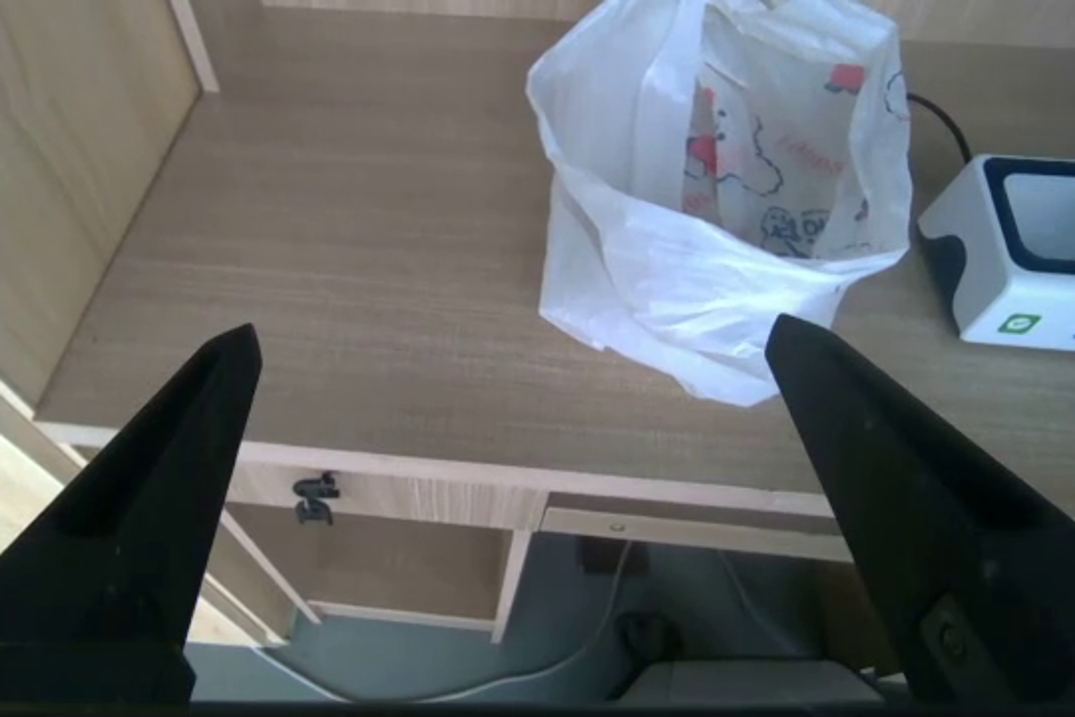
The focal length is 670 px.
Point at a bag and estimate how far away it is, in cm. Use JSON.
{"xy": [721, 112], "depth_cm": 50.3}
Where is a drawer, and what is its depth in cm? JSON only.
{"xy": [385, 496], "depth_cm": 45.0}
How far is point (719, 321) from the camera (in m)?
0.344
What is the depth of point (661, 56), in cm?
49.0
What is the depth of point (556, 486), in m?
0.378
